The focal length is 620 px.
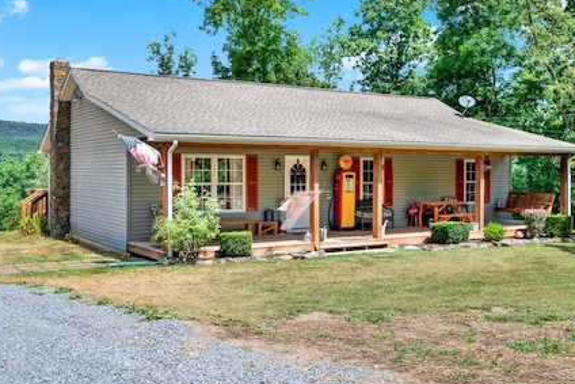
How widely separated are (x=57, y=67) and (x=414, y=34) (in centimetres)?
1761

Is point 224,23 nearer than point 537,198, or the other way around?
point 537,198

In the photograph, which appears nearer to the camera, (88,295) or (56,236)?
(88,295)

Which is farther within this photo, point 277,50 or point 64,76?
point 277,50

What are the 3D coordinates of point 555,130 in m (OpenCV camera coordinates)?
(9.59, -2.19, 21.98)

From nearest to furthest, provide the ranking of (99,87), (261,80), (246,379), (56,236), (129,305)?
1. (246,379)
2. (129,305)
3. (99,87)
4. (56,236)
5. (261,80)

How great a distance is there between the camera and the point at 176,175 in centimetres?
1250

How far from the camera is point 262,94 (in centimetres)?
1645

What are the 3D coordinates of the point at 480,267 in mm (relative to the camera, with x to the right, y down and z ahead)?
(3500, 1371, 11231)

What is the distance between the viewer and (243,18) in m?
30.7

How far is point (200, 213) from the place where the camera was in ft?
37.4

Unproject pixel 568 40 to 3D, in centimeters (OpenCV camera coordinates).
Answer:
(1004, -542, 2178)

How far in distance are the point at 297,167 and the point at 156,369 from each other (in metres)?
9.94

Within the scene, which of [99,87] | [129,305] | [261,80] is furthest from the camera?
[261,80]

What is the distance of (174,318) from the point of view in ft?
22.6

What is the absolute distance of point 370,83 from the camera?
29465 mm

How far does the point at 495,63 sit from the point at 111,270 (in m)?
18.3

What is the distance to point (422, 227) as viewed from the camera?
16.4 m

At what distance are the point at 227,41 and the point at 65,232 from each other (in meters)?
17.0

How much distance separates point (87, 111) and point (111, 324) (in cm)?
943

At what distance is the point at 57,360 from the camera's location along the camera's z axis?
5158 millimetres

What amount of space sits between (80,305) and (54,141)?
33.0 ft

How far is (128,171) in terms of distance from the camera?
12.6m
